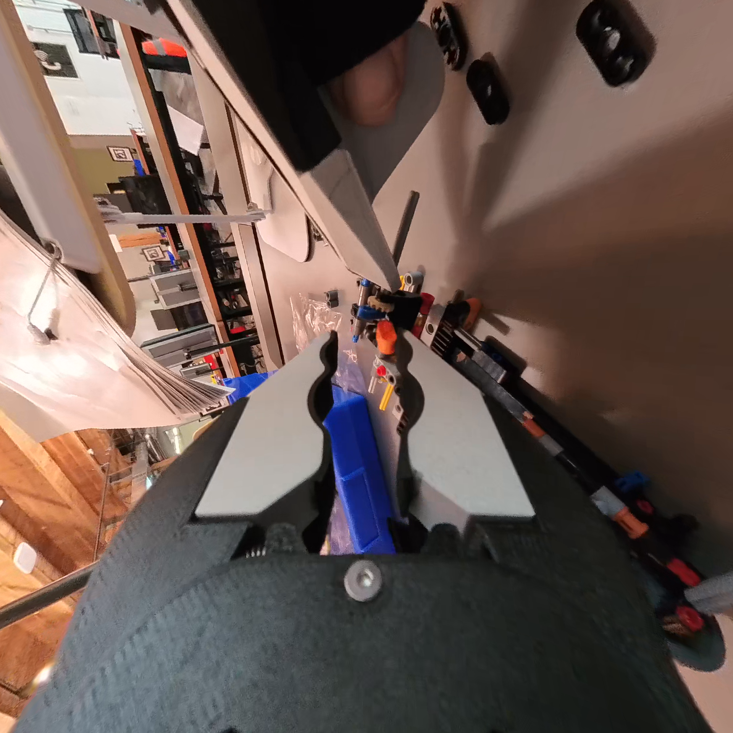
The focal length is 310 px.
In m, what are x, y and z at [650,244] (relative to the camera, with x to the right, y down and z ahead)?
(0.081, -0.035, 0.087)

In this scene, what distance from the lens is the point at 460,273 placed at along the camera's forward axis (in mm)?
149

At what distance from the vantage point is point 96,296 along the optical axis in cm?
23.2

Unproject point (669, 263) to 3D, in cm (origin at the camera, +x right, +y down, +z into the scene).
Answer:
(8.4, -2.8, 8.6)

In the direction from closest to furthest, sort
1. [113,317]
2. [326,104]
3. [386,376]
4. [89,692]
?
1. [89,692]
2. [326,104]
3. [386,376]
4. [113,317]

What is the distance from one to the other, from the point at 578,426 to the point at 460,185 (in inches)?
4.40

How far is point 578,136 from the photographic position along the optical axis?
94 millimetres

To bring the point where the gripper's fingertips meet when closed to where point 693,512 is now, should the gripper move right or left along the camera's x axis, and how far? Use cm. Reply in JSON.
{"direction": "right", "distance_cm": 10.5}

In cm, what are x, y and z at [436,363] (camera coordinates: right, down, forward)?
(2.5, -0.1, 10.9)

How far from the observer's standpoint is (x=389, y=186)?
0.564 ft

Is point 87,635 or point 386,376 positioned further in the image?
point 386,376

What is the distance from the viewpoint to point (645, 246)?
0.291 ft

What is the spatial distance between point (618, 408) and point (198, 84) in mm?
635

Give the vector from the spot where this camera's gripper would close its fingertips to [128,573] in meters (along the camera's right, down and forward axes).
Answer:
(-0.042, 0.052, -0.098)

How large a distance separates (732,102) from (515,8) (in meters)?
0.070

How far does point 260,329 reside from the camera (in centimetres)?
61.8

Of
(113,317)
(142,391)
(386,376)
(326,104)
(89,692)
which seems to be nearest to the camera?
(89,692)

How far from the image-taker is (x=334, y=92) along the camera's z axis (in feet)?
0.268

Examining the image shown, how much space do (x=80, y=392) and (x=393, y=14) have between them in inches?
14.40

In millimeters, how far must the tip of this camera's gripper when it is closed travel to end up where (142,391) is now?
237

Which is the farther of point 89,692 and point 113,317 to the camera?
point 113,317

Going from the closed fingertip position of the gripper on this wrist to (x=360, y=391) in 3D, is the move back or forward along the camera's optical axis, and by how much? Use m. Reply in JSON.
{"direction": "forward", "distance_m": 0.140}

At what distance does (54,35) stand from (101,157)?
4.693 feet

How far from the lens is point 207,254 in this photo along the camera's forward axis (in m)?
1.808

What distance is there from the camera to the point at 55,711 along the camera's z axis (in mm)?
40

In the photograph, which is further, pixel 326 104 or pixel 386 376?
pixel 386 376

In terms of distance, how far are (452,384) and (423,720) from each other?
0.246ft
